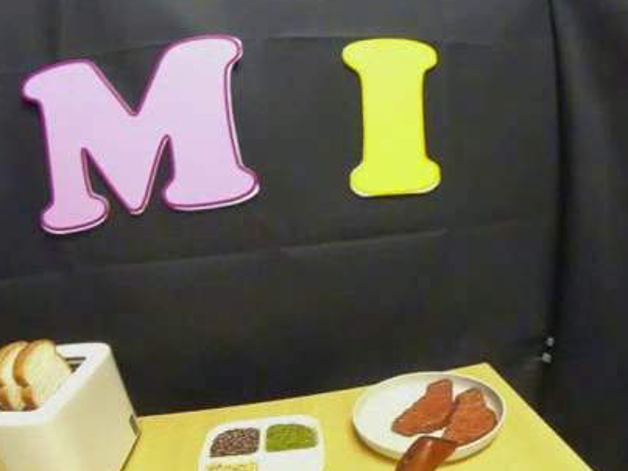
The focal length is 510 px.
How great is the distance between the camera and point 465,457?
507 millimetres

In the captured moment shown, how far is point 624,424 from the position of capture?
0.77 metres

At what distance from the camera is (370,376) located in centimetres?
88.2

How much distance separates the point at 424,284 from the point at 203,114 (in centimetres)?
50.7

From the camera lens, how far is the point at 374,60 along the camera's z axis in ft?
2.64

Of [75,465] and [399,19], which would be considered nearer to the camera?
[75,465]

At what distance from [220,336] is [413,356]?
0.36 metres

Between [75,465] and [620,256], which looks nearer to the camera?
[75,465]

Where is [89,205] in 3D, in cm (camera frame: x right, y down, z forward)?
(-35.7, -6.3, 73.8)

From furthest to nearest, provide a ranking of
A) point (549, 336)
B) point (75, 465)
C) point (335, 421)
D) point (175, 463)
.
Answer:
1. point (549, 336)
2. point (335, 421)
3. point (175, 463)
4. point (75, 465)

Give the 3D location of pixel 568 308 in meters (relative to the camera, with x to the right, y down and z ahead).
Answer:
(0.519, 0.158, 0.915)

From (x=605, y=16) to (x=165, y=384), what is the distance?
112.4 centimetres

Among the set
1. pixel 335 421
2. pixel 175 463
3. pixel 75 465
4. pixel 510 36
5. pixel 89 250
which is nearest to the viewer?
pixel 75 465

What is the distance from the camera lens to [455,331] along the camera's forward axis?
0.91 m

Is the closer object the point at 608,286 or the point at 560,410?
the point at 608,286

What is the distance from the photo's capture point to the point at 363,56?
80.1 cm

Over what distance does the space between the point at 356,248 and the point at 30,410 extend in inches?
22.90

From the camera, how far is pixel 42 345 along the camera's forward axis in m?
0.53

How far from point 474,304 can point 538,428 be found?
39.8 centimetres

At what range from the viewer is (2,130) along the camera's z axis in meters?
0.68

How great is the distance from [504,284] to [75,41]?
0.92 m

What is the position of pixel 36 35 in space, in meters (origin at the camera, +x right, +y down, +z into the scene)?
(-0.458, -0.389, 0.668)

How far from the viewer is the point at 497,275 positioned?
914 millimetres
